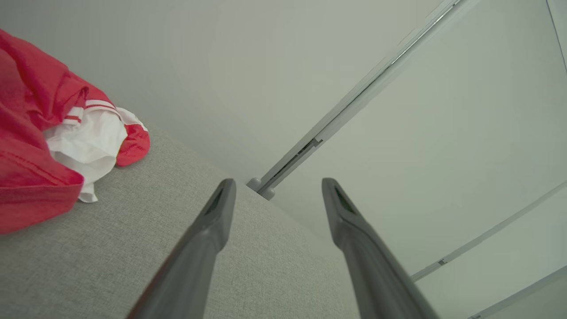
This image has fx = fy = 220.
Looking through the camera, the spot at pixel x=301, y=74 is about 64.0 centimeters away.
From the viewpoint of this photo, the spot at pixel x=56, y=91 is 17.2 centimeters away.
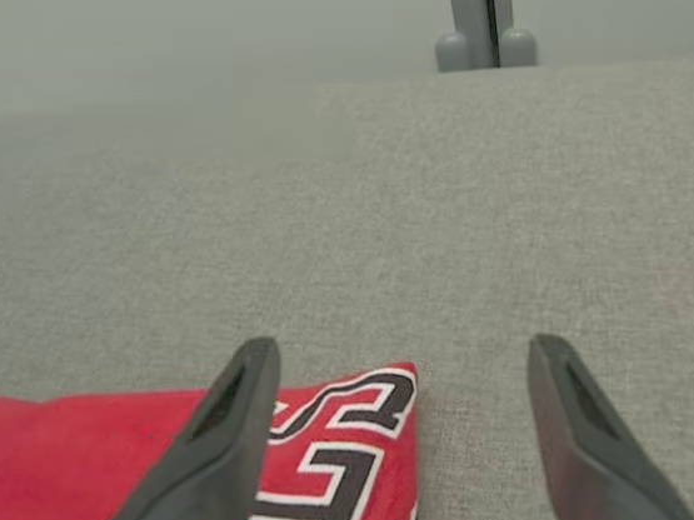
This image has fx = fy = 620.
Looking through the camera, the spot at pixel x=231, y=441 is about 8.2 centimeters away.
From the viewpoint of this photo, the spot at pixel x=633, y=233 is 22.4 centimeters away.
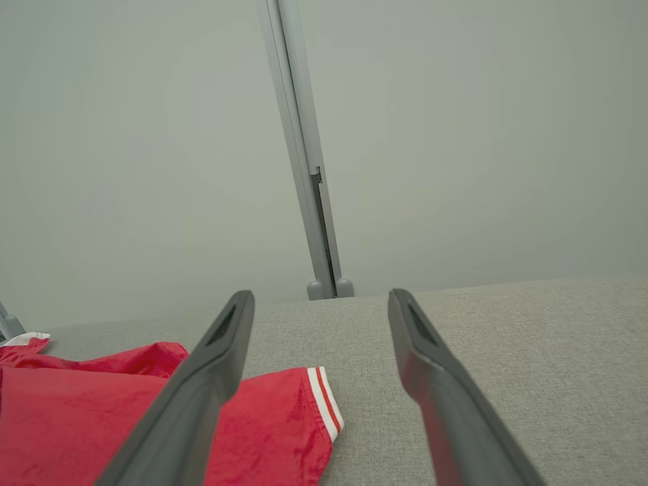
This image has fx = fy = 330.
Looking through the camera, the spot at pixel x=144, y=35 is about 65.3 centimeters away.
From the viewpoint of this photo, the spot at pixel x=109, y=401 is 20.4 centimeters away.
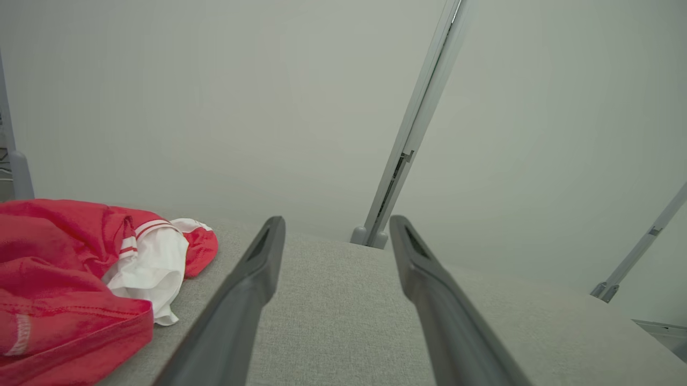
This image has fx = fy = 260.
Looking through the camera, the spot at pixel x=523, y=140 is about 71.9 centimeters away.
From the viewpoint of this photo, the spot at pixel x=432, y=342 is 6.8 centimeters away.
